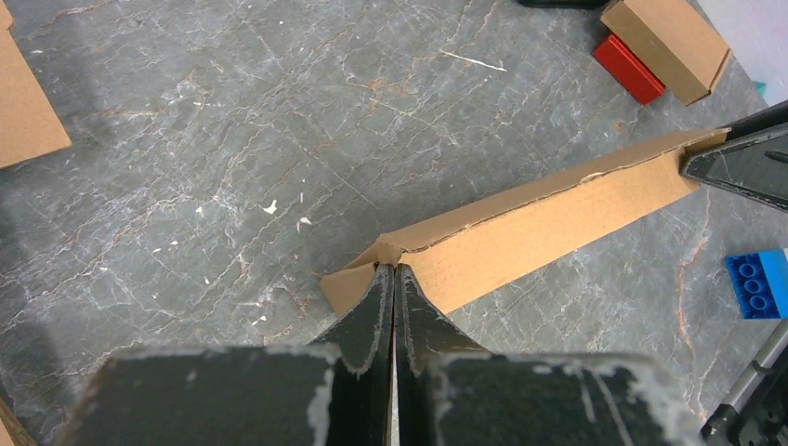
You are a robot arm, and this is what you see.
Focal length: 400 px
Trimming the image from the top edge downward, which of the blue block @ (759, 268) or the red block @ (633, 74) stays visible longer? the blue block
To close the gap between the red block @ (633, 74) and the blue block @ (759, 268) by moving only the blue block @ (759, 268), which way should the arm slide it in the image, right or left? left
If you scatter-plot the objects' pixel coordinates on matplotlib's default y-up axes without inverting them, which of the blue block @ (759, 268) or the red block @ (633, 74) is plotted lower? the red block
Suppose the blue block @ (759, 268) stays put and the red block @ (633, 74) is blown away from it. Would the red block @ (633, 74) drift to the right in the photo? no
